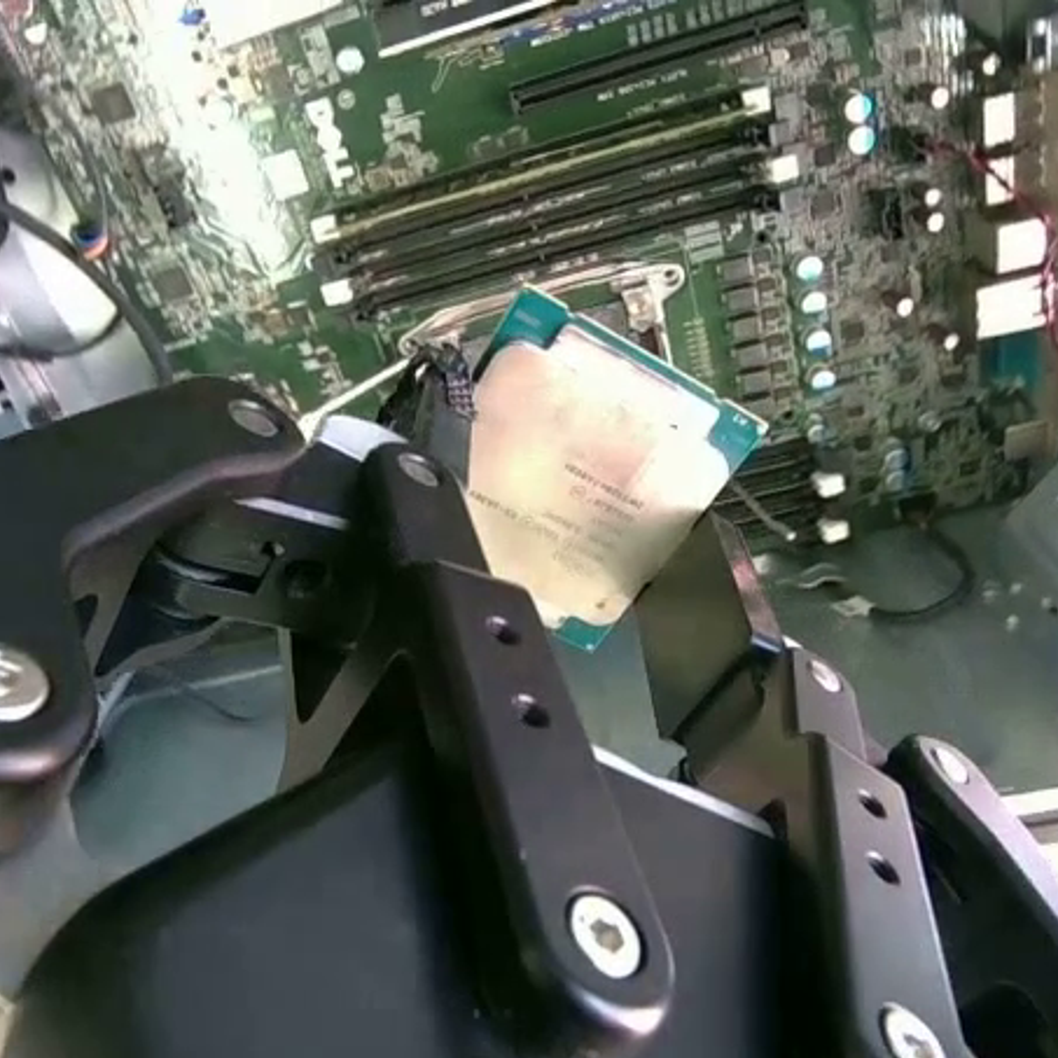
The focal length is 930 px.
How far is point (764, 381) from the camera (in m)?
0.330
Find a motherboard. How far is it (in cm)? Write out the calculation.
Position in the image: (339, 176)
Opposite edges: (120, 270), (1005, 270)
Size in the image = 1005 - 120 = 885 px
Actual size ≈ 29.6 cm
Distance from the camera = focal length · actual size / size in the image = 930 · 29.6 / 885 = 31.1 cm
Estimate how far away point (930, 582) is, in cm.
33.2
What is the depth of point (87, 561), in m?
0.081
